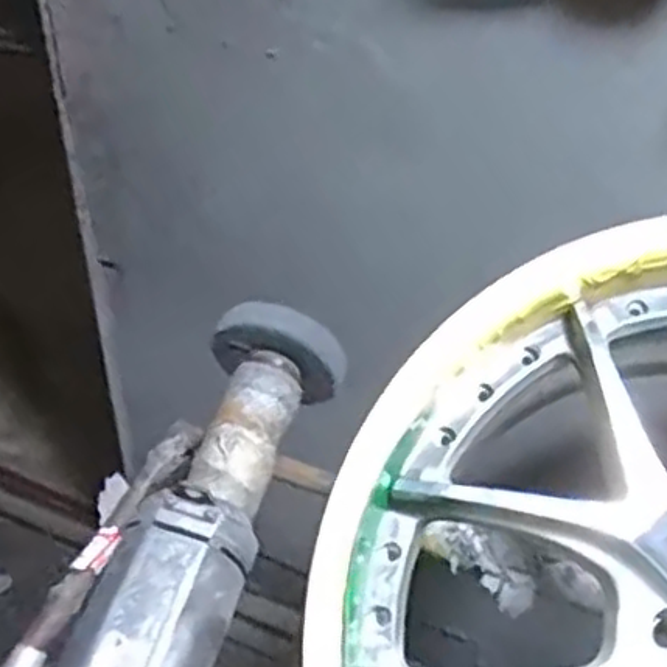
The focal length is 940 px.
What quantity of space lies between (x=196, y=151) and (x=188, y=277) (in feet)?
0.445

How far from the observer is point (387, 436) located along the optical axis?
0.544 metres

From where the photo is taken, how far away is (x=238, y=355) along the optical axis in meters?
0.798

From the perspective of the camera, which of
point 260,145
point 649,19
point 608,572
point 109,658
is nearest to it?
point 608,572

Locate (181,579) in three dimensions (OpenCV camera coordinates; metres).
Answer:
(-0.101, 0.165, 0.632)

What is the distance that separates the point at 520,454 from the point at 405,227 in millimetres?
273

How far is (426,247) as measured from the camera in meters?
0.915

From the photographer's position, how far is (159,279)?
1024 millimetres

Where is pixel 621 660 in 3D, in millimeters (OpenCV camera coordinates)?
(167, 190, 530)

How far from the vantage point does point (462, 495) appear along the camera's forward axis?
55.3 centimetres

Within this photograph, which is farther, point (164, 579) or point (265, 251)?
point (265, 251)

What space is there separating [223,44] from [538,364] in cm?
45.6

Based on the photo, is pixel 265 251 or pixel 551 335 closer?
pixel 551 335

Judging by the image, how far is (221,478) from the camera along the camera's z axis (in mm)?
717

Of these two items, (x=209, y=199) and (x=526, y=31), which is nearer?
(x=526, y=31)

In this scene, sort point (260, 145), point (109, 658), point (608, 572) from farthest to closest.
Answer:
point (260, 145) → point (109, 658) → point (608, 572)

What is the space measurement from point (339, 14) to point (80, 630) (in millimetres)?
511

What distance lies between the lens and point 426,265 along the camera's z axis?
36.11 inches

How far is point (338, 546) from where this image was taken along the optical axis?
1.739 ft

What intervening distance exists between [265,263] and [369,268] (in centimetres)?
11.3

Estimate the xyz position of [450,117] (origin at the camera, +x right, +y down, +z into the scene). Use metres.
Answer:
(0.105, -0.191, 0.833)

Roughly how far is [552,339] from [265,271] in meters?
0.438

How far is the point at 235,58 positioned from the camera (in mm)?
873
